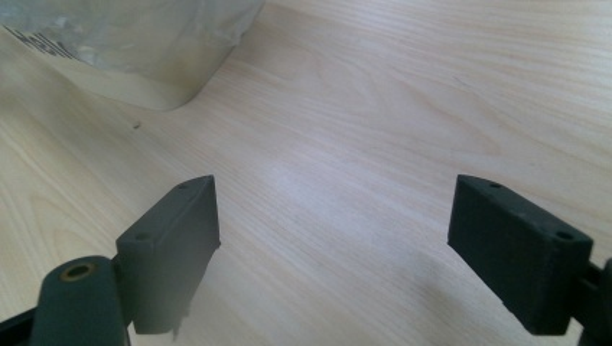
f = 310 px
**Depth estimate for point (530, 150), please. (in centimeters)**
The range from the camera to point (530, 150) is 14.7 centimeters.

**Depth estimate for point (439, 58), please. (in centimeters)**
The range from the camera to point (439, 58) is 18.5 centimeters.

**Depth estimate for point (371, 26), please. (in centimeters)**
The range from the camera to point (371, 26) is 21.1 centimeters.

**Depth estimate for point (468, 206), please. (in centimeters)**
The range from the camera to point (468, 206) is 8.8 centimeters.

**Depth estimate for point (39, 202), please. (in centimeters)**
The range from the camera to point (39, 202) is 20.3 centimeters.

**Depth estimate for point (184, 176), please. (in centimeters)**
The range from the camera to point (184, 176) is 18.6 centimeters.

